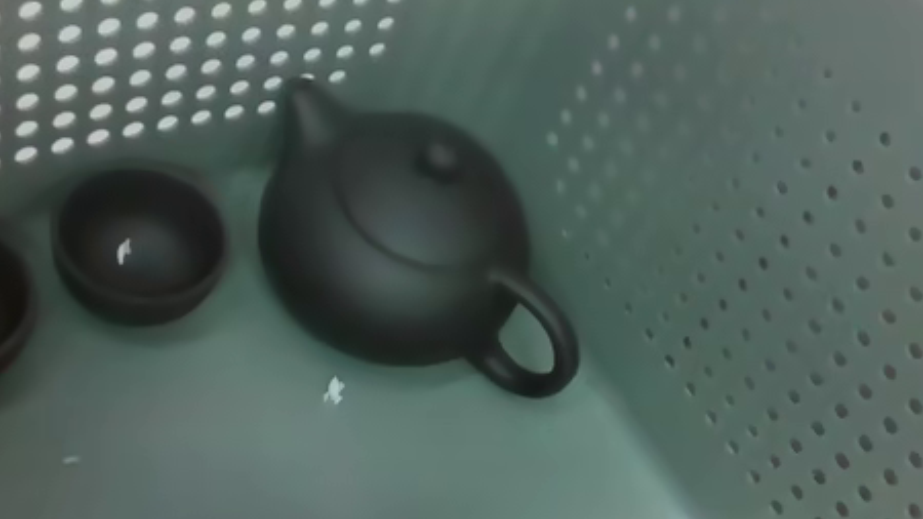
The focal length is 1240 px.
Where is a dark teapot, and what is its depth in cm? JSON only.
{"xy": [392, 228], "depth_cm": 34.0}
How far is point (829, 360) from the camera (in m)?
0.311
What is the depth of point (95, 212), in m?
0.341
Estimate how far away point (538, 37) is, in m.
0.353
